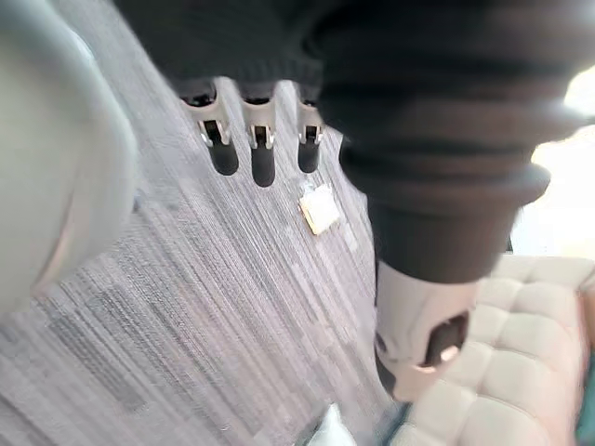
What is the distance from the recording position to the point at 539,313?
3.562 feet

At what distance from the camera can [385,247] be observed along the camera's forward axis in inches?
2.50

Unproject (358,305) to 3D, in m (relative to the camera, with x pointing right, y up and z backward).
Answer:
(0.173, -0.238, -0.887)

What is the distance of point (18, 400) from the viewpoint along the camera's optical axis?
41.8cm

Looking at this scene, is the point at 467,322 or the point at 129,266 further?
the point at 129,266

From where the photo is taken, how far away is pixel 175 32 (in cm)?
6.0

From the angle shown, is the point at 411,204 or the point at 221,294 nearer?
the point at 411,204

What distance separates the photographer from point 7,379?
0.412m

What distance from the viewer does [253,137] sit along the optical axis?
0.506 feet

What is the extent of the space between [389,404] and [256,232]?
74.8cm

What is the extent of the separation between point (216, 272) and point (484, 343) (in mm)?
1050

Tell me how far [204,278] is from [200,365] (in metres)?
0.179

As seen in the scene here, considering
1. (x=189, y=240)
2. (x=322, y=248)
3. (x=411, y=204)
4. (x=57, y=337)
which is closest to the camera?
(x=411, y=204)

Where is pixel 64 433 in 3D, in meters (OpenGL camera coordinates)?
(-0.388, -0.331, -0.448)

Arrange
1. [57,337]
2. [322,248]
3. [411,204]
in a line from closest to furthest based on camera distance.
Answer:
[411,204], [57,337], [322,248]

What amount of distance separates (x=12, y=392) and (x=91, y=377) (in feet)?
0.331

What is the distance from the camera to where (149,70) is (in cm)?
54.8

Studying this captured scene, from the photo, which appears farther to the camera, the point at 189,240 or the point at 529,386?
the point at 529,386

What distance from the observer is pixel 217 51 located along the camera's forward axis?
65mm

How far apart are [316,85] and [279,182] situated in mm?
683

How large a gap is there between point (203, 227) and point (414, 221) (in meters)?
0.596

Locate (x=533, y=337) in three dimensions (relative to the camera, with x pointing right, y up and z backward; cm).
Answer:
(82.3, -38.7, -100.1)

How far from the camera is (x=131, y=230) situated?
518mm
